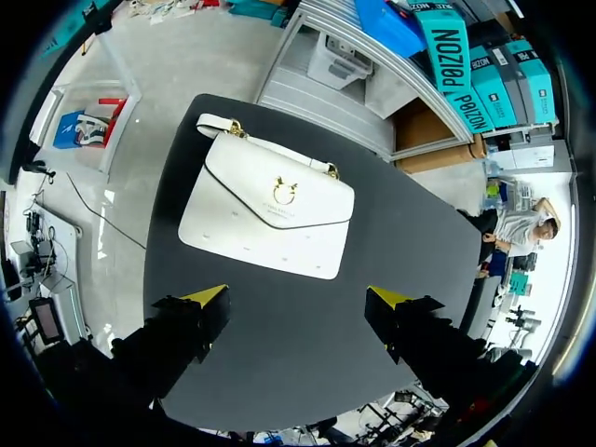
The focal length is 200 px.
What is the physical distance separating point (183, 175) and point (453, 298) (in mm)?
889

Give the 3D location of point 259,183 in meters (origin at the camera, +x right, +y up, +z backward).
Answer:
(-0.041, 0.041, -0.208)

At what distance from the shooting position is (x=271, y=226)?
214 millimetres

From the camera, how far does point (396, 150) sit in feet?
4.051

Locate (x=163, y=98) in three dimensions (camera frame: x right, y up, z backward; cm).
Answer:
(-77.6, 71.3, -77.3)

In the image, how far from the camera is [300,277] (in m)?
0.296

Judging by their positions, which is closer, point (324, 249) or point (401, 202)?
point (324, 249)

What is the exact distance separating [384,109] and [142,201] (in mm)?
1567

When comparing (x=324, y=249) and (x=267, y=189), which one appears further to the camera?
(x=324, y=249)

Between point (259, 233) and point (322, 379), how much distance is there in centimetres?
36.2

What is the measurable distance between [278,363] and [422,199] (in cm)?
47.2

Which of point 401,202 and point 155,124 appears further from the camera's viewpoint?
point 155,124

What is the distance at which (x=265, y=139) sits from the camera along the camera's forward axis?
27.0 cm

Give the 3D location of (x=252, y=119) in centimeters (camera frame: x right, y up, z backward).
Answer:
(-6.7, 15.2, -26.2)

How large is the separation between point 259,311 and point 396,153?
1.325 m

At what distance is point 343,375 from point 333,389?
0.051 metres

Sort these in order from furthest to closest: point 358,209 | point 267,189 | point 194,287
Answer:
1. point 358,209
2. point 194,287
3. point 267,189

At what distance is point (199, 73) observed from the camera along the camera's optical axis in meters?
0.834

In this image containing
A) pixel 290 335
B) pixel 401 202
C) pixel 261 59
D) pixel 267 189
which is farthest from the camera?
pixel 261 59

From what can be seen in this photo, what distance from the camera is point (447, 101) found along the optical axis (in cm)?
53.1

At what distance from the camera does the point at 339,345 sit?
1.092 feet

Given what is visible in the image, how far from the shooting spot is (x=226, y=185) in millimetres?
195

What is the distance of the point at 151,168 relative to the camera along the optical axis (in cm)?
79.6
